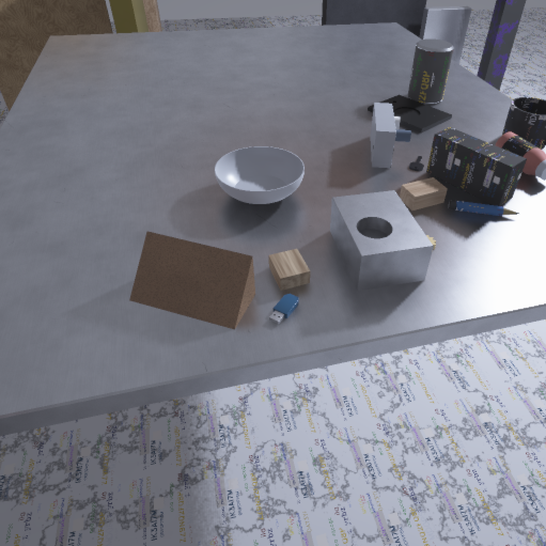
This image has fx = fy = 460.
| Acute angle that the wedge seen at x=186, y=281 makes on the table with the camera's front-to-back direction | 67° |
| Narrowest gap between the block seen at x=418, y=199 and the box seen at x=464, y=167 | 40 millimetres |
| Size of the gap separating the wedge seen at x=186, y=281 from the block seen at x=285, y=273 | 28 millimetres |
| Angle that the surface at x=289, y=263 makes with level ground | 0° |
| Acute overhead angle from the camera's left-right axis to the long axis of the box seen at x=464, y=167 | 52° |
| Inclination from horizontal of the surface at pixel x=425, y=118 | 1° |
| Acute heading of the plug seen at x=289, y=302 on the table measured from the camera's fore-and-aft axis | 35° |
